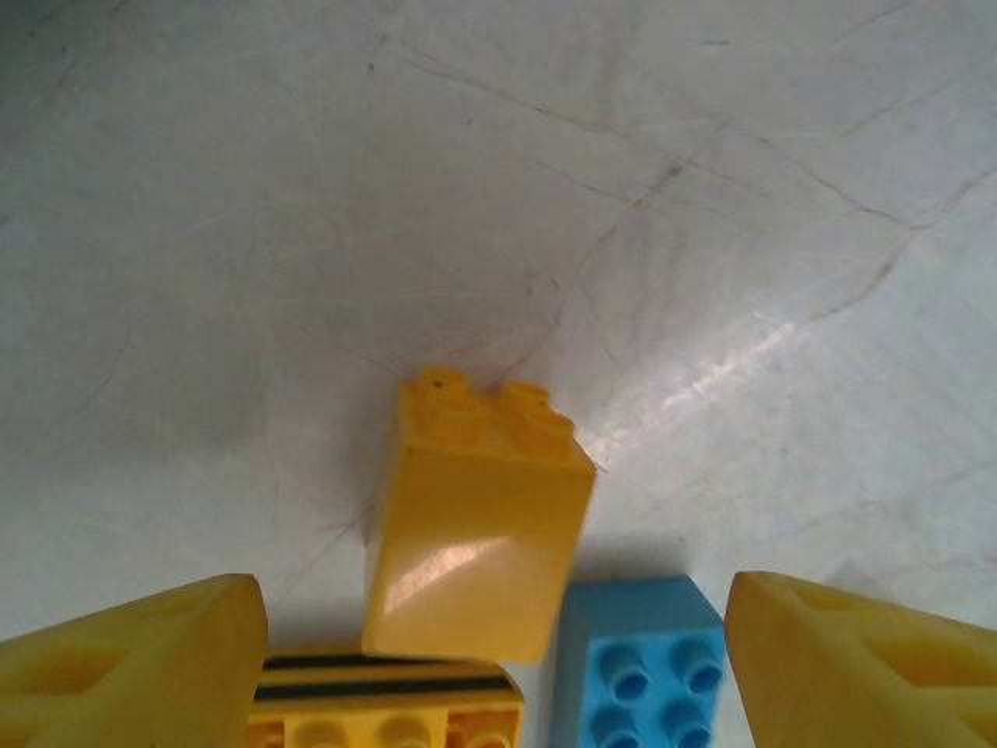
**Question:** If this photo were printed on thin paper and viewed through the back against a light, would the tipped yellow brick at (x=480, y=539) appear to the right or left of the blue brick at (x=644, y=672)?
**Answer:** Right

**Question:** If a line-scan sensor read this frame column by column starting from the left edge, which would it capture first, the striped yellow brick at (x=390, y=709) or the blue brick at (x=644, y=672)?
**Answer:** The striped yellow brick

